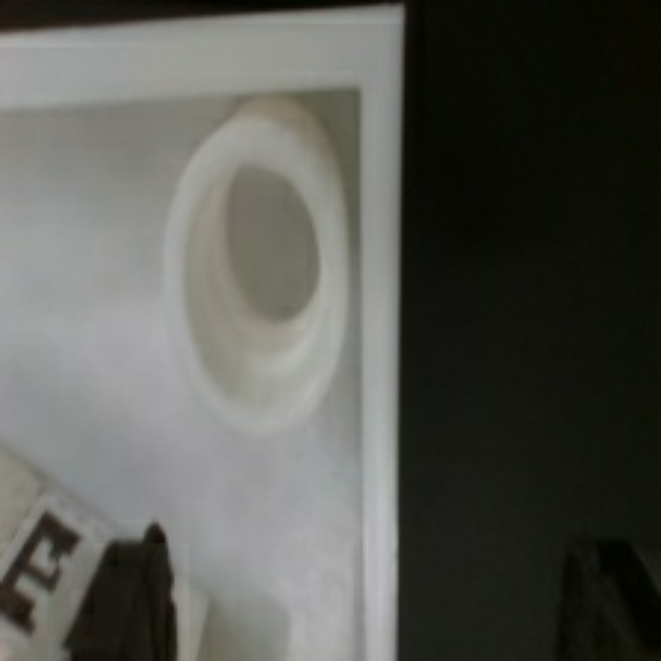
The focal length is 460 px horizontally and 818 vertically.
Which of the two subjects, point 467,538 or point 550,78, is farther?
point 467,538

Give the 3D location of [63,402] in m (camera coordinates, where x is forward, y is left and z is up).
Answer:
(0.115, 0.067, -0.011)

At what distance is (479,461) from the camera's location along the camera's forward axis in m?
0.120

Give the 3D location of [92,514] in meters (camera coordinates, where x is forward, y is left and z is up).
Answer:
(0.120, 0.062, -0.027)

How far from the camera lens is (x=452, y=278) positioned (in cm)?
11.1

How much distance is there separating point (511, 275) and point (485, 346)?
0.011m

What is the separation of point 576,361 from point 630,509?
3.0 centimetres

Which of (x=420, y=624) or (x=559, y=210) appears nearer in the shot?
(x=559, y=210)

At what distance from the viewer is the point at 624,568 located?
0.239 ft

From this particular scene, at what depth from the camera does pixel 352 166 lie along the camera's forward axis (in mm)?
104

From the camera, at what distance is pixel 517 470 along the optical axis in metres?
0.121

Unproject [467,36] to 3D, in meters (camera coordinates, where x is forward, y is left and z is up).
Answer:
(0.100, -0.028, 0.035)

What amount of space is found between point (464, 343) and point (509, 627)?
0.167 ft

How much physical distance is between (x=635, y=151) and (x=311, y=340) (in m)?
0.077

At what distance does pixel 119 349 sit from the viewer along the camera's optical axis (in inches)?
4.42

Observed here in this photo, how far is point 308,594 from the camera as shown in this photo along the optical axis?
0.414 ft

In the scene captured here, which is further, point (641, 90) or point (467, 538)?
point (467, 538)

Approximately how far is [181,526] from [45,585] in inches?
1.19

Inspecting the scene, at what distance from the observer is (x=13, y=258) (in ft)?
0.354

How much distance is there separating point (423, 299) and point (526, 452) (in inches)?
1.43

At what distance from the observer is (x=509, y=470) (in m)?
0.121
